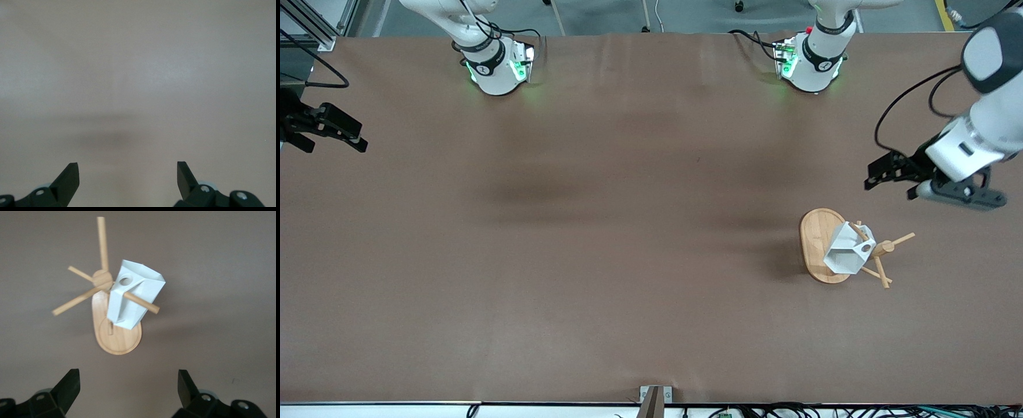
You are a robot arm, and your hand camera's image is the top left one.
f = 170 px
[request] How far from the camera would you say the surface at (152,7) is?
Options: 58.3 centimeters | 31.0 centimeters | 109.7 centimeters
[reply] 58.3 centimeters
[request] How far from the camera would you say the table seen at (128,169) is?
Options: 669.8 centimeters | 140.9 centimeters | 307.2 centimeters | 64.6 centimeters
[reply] 64.6 centimeters
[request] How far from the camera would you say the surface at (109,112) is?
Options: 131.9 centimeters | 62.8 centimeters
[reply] 62.8 centimeters
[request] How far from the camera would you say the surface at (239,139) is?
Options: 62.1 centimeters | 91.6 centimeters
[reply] 62.1 centimeters
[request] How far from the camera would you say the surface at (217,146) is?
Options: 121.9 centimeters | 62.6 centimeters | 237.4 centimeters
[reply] 62.6 centimeters
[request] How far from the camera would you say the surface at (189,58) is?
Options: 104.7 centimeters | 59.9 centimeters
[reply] 59.9 centimeters
